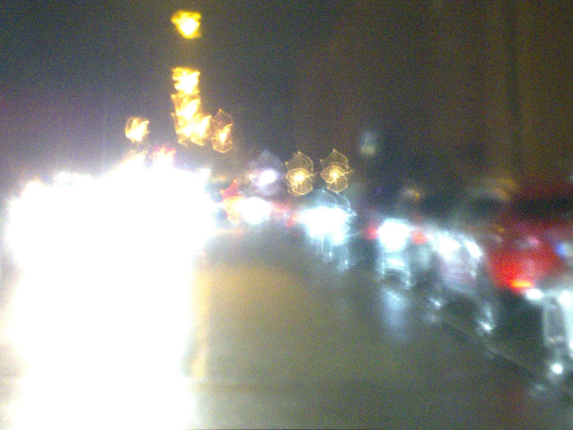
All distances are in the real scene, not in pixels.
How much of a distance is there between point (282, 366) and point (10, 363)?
2385 millimetres

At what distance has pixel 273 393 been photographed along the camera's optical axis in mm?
9444

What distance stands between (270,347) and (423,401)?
3.23 metres

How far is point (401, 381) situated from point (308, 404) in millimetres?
1463

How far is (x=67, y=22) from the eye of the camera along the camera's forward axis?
50214 millimetres

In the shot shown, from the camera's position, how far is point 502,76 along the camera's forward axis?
4935 centimetres

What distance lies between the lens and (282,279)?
20.9 m

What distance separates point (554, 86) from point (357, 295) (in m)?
25.7

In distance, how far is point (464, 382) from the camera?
32.4 ft

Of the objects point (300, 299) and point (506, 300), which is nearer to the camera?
point (506, 300)

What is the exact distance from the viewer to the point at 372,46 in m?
79.4

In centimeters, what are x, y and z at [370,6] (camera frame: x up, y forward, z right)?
(1337, 7932, 540)

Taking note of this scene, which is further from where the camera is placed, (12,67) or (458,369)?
(12,67)

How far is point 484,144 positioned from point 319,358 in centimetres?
4292

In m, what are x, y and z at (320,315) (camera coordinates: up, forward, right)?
(-1.23, 15.10, 0.42)

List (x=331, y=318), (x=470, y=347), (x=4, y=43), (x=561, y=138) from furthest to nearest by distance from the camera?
(x=4, y=43), (x=561, y=138), (x=331, y=318), (x=470, y=347)

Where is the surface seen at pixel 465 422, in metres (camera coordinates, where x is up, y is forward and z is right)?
(-1.37, 8.19, 1.19)

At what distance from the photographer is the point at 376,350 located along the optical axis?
12.1m

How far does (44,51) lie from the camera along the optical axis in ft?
159

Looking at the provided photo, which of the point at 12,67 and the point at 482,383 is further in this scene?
the point at 12,67

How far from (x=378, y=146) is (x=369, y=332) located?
25.8 m

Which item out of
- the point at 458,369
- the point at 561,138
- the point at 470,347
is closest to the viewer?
the point at 458,369

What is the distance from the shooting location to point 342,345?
41.0ft
